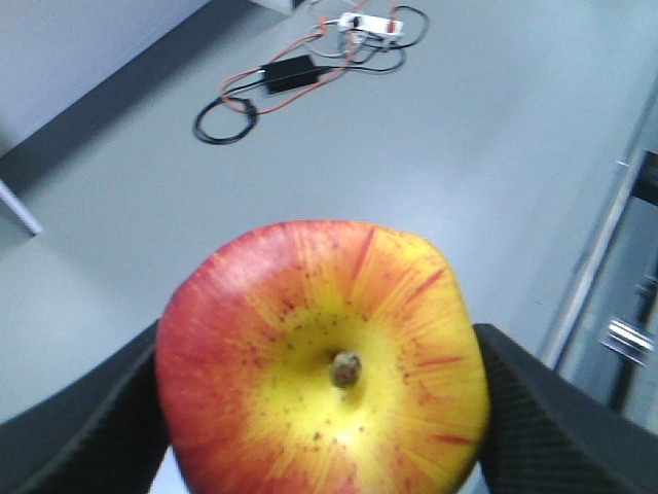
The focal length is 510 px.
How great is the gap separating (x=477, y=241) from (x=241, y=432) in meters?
1.319

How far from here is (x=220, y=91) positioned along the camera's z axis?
167.2 centimetres

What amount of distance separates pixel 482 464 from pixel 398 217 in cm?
130.2

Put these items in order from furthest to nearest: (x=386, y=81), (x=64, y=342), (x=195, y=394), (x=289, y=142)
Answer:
(x=386, y=81) → (x=289, y=142) → (x=64, y=342) → (x=195, y=394)

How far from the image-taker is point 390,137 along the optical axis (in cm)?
155.0

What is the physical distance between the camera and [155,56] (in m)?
1.775

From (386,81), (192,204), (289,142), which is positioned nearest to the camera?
(192,204)

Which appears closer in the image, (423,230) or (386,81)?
(423,230)

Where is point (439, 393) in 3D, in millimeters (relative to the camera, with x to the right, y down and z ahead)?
(20, 29, 90)

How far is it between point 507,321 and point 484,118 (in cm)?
68.5

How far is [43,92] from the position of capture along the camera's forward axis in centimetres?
153.9

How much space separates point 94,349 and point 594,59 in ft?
5.826

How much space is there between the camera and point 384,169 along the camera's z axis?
1.482 metres

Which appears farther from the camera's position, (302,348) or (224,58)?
(224,58)

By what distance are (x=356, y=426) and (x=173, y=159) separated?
1.520 m

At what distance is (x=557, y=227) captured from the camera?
135.9cm

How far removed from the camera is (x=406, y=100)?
1639mm

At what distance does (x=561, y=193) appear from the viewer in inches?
55.99

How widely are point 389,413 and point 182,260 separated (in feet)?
4.246

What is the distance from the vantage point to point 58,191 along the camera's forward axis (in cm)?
145.7

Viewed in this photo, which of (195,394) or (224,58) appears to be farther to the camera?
(224,58)

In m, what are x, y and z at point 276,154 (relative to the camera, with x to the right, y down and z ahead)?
(-0.156, -0.227, 1.516)

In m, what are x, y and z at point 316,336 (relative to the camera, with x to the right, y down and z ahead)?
(-0.002, 0.019, 0.093)
